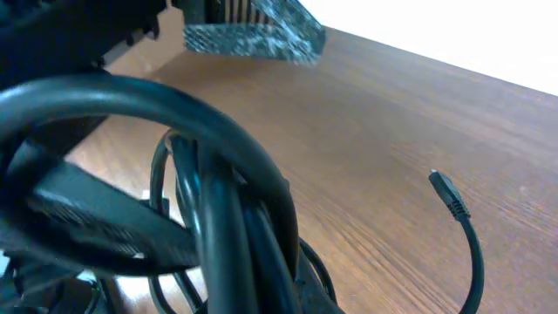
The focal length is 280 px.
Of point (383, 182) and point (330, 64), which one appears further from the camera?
point (330, 64)

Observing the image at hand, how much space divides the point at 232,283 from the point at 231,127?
0.03m

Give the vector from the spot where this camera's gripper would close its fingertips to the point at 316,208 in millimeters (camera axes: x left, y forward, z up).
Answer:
(-64, 362, -51)

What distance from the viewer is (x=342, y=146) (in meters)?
0.52

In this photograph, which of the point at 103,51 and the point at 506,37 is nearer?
the point at 103,51

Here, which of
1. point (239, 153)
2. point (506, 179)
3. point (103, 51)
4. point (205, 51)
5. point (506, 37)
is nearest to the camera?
point (239, 153)

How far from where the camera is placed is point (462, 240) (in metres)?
0.37

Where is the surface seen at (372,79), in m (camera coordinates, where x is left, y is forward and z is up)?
(-0.204, 0.599, 0.161)

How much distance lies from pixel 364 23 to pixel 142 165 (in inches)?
24.03

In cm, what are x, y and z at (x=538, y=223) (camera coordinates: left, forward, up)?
(-33.6, 36.1, -8.8)

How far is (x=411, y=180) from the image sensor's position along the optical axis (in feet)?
1.45

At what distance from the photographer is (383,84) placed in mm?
583

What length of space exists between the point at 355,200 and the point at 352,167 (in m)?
0.06

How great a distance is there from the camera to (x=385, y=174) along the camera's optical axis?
45.9cm

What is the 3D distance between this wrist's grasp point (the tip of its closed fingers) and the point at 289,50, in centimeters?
8.8

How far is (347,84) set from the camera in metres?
0.61

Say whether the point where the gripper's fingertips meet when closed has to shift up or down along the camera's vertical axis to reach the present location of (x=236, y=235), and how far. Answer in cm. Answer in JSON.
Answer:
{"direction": "up", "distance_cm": 1.8}

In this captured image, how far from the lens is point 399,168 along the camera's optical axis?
45.9 centimetres

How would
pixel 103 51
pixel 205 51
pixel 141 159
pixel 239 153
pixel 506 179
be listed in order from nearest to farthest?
pixel 239 153 < pixel 103 51 < pixel 205 51 < pixel 506 179 < pixel 141 159

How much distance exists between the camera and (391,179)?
45.2cm

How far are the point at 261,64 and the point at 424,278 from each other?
59.9cm

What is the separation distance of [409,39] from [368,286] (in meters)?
0.51

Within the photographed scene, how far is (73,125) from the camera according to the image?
0.11m

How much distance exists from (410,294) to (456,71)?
436mm

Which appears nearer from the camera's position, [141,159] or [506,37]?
[506,37]

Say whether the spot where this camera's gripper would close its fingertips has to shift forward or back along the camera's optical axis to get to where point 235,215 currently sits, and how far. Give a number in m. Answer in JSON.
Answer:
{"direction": "back", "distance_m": 0.034}

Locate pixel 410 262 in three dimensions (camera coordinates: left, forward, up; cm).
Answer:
(-17.7, 37.3, -14.3)
